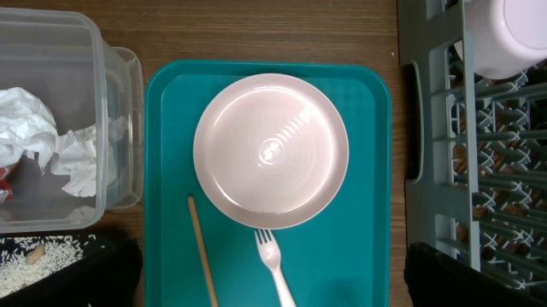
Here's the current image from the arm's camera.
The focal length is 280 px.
[INFO] camera range to the fork near (268, 247): 0.35 meters
[INFO] fingertips to the plate near (272, 147) along approach axis: 0.25 meters
